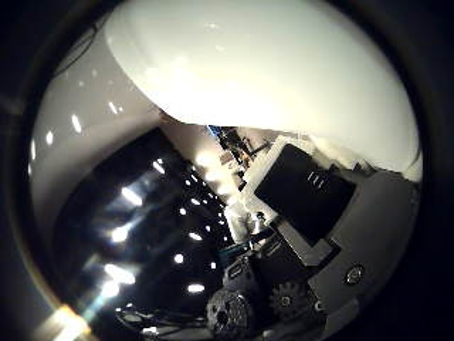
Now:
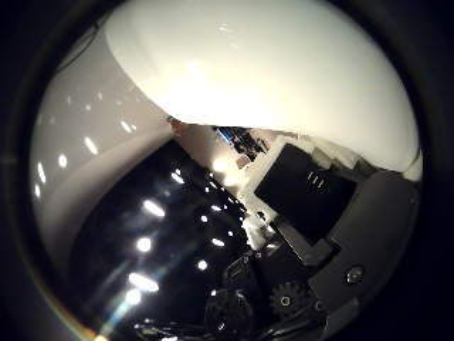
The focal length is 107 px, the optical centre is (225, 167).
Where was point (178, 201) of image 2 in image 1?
[156, 191]
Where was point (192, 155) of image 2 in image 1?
[176, 146]
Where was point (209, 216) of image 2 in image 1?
[187, 209]
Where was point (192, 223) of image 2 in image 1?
[169, 215]
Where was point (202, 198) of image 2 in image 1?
[181, 190]
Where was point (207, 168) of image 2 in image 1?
[190, 160]
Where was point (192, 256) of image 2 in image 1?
[168, 249]
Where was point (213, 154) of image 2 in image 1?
[198, 147]
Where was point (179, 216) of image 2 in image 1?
[157, 207]
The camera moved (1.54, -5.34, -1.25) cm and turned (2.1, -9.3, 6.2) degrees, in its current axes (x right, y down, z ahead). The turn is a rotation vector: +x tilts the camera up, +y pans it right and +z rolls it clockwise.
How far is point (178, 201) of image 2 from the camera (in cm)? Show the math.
Same point in image 1: (156, 191)
Lens distortion: too large to triangulate
Depth ≈ 377.1 cm
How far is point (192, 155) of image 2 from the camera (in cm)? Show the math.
Same point in image 1: (176, 146)
Lens distortion: small
Corrected for the turn = (176, 146) rotated by (-2.1, 9.3, -6.2) degrees = (194, 155)
Shift in x = 194 - 192 = 2 px, too small to triangulate
Depth ≈ 630.9 cm
